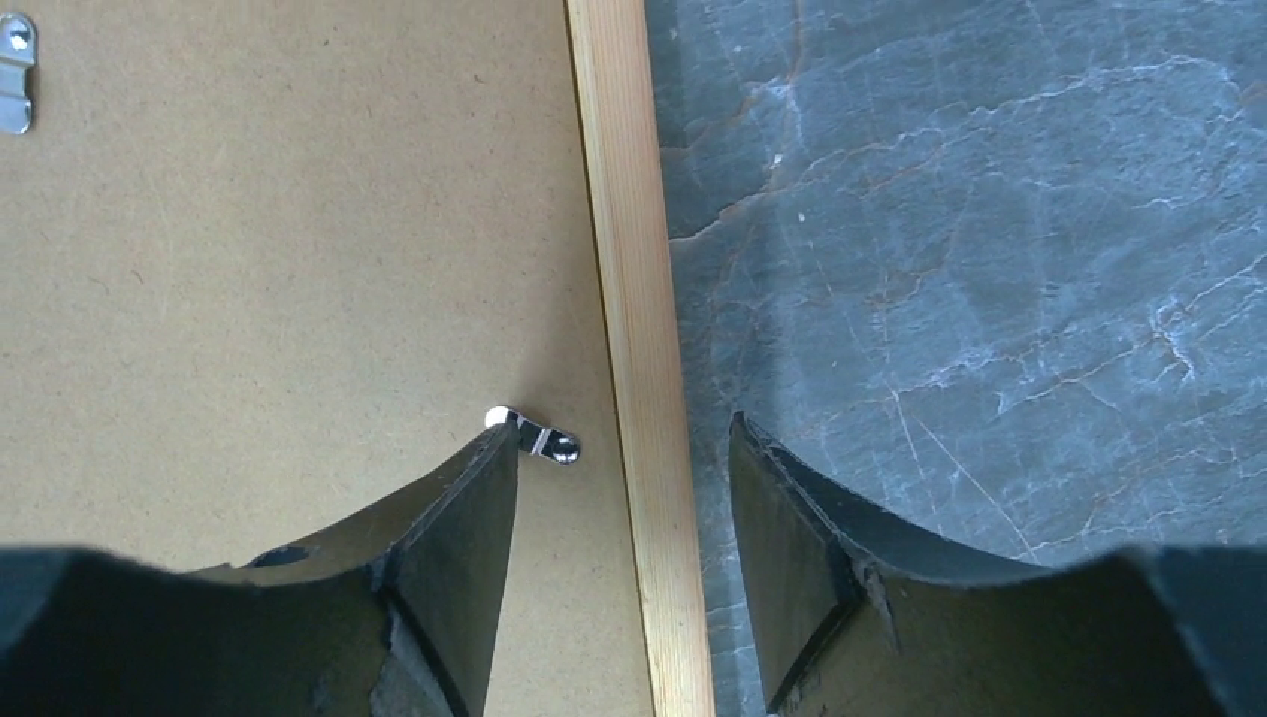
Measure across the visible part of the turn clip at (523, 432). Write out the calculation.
Real size: about 2.5 cm
Edges: (485, 415), (577, 456)
Apparent size = sqrt((577 - 485)^2 + (456 - 415)^2) = 101 px
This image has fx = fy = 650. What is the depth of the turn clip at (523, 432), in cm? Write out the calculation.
Distance = focal length * real size / apparent size = 650 * 2.5 / 101 = 16.1 cm
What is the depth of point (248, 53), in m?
0.143
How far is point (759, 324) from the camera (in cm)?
16.0
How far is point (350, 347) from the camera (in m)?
0.157
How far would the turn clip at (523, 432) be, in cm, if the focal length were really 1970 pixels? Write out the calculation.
Distance = focal length * real size / apparent size = 1970 * 2.5 / 101 = 48.8 cm
